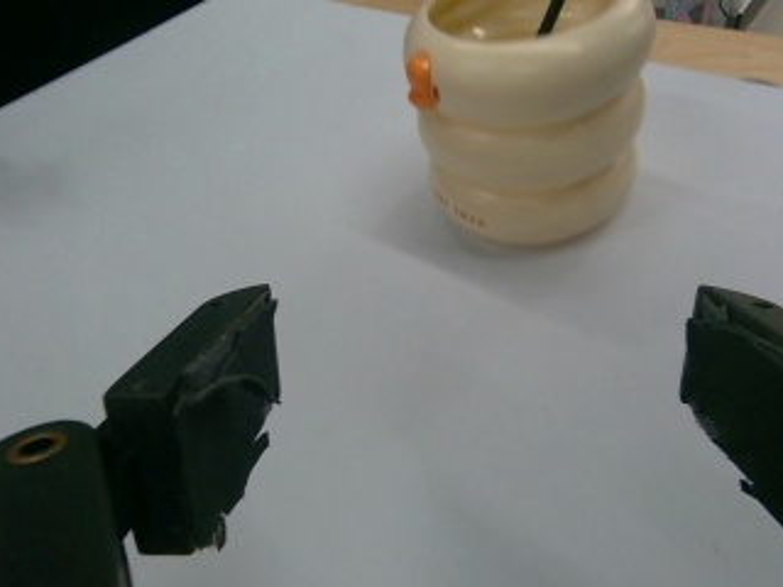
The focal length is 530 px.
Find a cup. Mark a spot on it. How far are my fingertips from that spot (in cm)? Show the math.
Where the fingertips would meet: pixel (471, 324), depth: about 11.2 cm
Cup: pixel (532, 121), depth: about 20.0 cm
Ahead = object depth - fingertip depth = 20.0 - 11.2 = 8.8 cm
Right of the fingertips: about 3.0 cm
Down from the fingertips: about -7.1 cm
Straight-line distance = sqrt(ahead^2 + right^2 + down^2) = sqrt(8.8^2 + 3.0^2 + (-7.1)^2) = 11.7 cm
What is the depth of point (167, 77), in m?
0.469
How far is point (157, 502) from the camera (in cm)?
6.8
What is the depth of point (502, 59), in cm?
19.1
